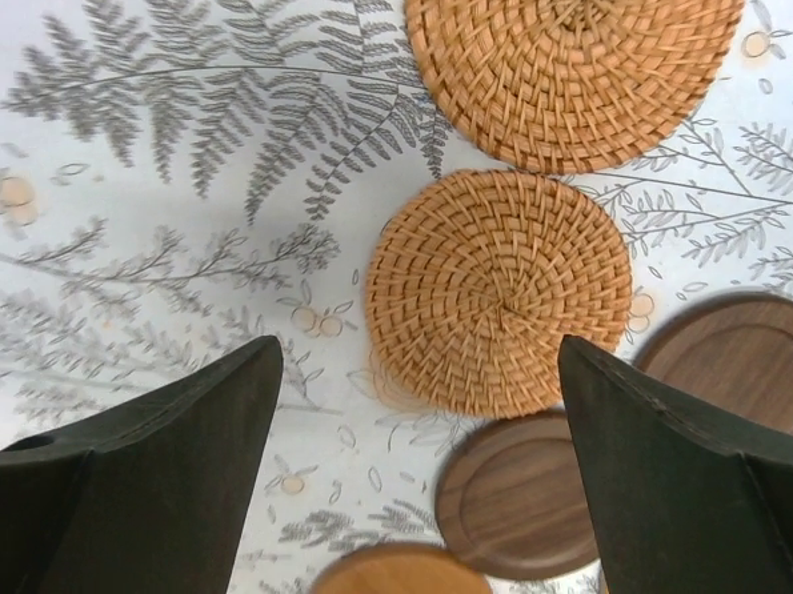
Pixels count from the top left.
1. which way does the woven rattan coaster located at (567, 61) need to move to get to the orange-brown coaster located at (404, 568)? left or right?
Left.
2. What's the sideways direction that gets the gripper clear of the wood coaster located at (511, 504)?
Left.
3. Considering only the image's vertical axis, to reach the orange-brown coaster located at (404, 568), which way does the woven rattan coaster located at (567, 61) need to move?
Down.
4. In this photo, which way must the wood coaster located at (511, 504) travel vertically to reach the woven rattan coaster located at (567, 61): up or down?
Up.
